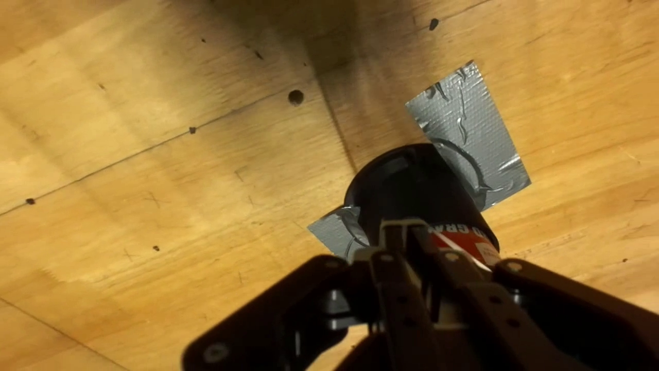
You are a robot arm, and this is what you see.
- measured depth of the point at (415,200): 0.24 m
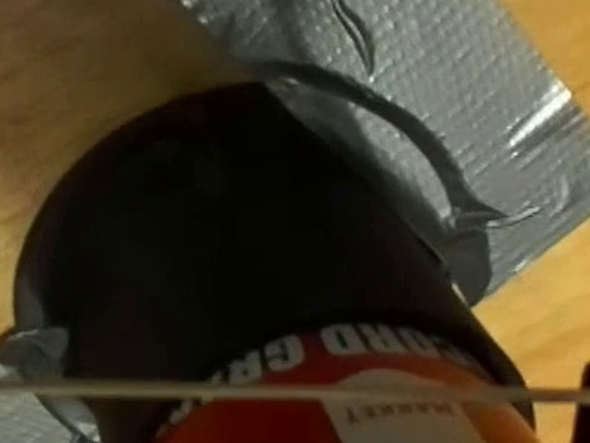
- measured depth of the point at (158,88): 0.23 m
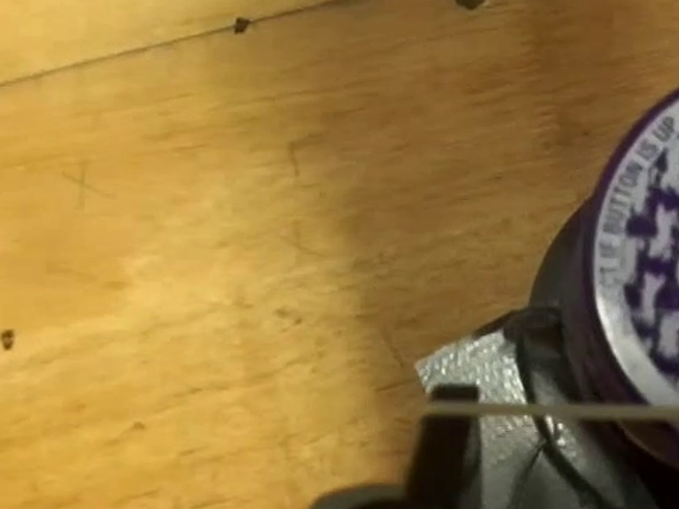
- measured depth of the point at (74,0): 0.33 m
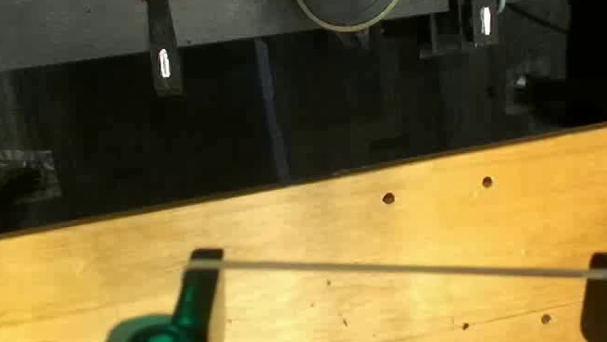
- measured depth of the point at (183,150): 1.49 m
